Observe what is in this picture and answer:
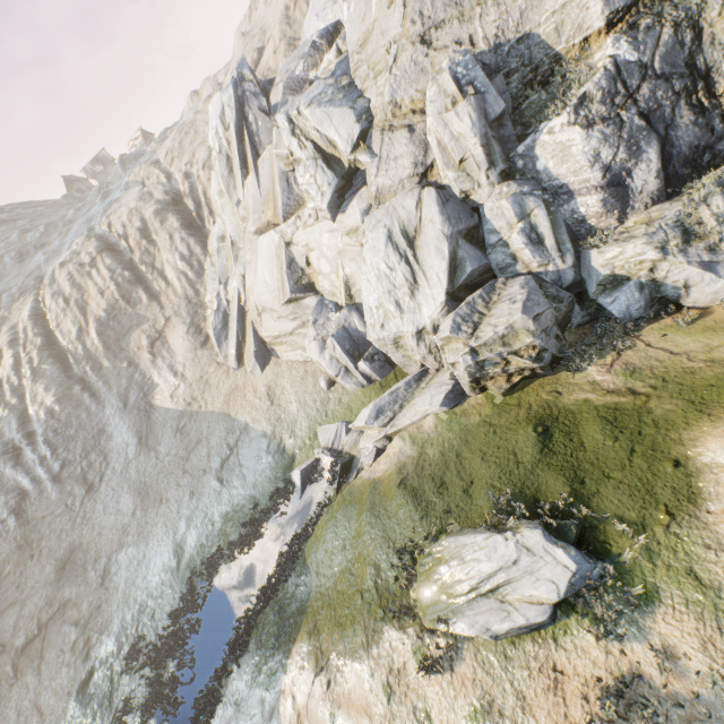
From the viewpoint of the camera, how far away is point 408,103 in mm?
13633

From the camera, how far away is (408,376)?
584 inches

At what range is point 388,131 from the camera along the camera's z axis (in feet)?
46.7

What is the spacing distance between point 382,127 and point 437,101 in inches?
131

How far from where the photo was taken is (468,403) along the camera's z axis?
1205 cm

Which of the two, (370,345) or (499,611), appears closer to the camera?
(499,611)

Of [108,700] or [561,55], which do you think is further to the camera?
[108,700]

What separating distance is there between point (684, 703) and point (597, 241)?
1013 cm

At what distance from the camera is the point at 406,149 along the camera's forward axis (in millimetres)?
13906

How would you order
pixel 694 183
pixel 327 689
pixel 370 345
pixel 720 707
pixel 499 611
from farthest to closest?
pixel 370 345
pixel 694 183
pixel 327 689
pixel 499 611
pixel 720 707

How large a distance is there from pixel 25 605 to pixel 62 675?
5.66 m

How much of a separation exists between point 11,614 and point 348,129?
29993 mm

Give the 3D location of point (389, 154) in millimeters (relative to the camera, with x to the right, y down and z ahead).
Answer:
(1096, -8212, 14320)

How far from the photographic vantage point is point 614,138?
10078mm

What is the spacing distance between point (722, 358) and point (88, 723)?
25.1m

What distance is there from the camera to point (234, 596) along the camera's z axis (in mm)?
14609

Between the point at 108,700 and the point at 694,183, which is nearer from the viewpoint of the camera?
the point at 694,183

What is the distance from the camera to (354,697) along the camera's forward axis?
8.41 m

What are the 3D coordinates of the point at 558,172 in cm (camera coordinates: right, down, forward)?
(600, -579, 1107)

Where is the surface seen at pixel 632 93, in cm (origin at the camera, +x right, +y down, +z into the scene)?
(735, -729, 982)

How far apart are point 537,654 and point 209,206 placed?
110ft

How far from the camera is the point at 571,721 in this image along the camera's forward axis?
18.7 feet

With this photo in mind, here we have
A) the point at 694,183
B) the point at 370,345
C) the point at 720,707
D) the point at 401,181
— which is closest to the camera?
the point at 720,707
